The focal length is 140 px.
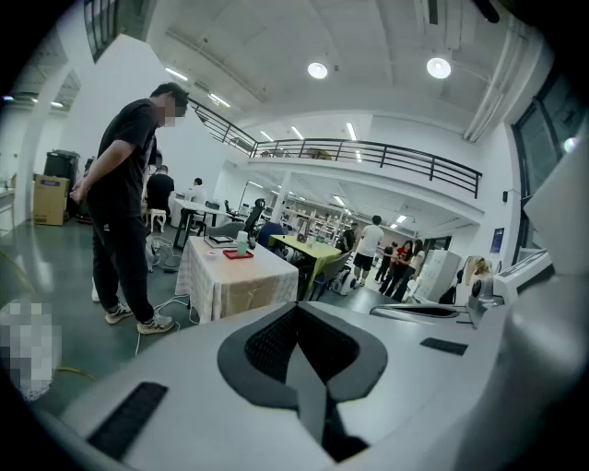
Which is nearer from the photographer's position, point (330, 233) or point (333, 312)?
point (333, 312)

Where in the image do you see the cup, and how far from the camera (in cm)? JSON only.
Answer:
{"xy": [241, 243], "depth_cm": 87.0}

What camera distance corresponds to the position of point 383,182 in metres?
2.801

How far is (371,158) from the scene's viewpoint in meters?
3.113

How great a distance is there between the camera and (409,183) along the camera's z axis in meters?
2.456

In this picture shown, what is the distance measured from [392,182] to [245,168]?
5167 mm

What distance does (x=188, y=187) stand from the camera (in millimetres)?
2633

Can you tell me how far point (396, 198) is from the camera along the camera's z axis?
3.355 m

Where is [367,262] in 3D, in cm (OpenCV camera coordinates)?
(156.8, 57.9, 277.2)

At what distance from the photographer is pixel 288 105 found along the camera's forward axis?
3.828 m

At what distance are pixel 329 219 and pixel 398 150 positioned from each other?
2.616 m

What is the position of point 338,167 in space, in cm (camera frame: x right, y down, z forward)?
(114.5, -177.1, 330.0)

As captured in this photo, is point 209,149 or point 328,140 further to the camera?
point 328,140

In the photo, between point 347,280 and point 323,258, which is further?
point 347,280

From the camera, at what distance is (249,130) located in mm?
4830

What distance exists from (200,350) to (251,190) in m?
6.730

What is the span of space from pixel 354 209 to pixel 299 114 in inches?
161.27

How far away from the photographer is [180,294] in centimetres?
90.0
